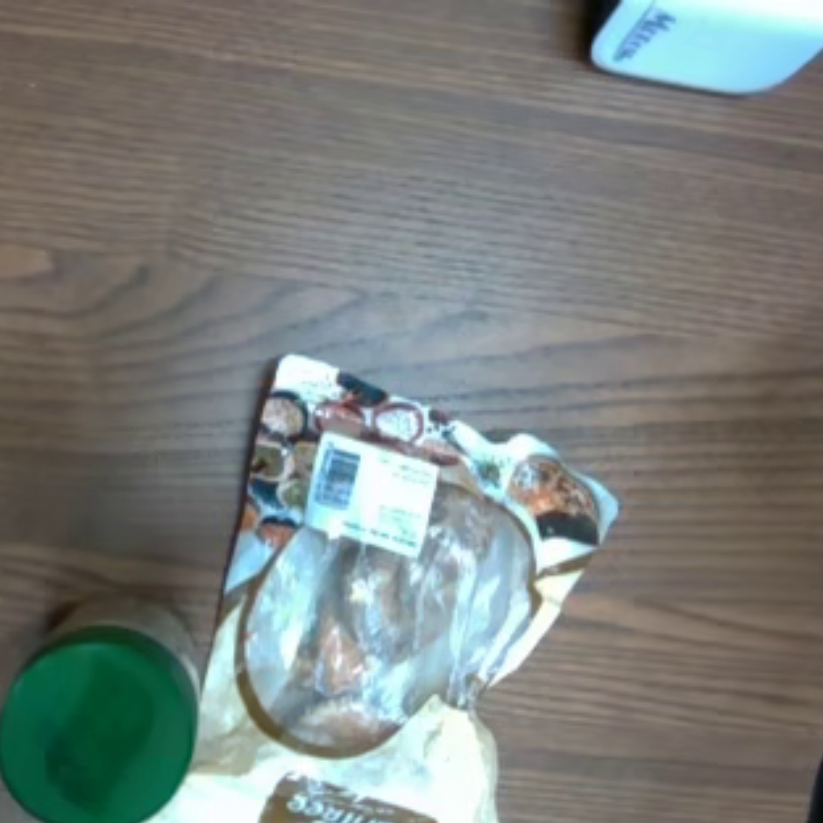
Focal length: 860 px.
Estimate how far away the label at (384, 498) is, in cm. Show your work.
True span ~ 4.8 cm
Edge pixels: (312, 479), (429, 511)
Span in pixels = sqrt((429 - 312)**2 + (511 - 479)**2) = 121 px
Depth = focal length * true span / span in pixels = 860 * 4.8 / 121 = 34.1 cm
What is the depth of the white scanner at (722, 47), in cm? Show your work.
True span ~ 8.8 cm
Edge pixels: (592, 47), (821, 47)
Span in pixels = 821 - 592 = 229 px
Depth = focal length * true span / span in pixels = 860 * 8.8 / 229 = 33.0 cm
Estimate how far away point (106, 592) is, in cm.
36.2
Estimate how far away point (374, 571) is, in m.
0.348
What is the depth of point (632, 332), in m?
0.381
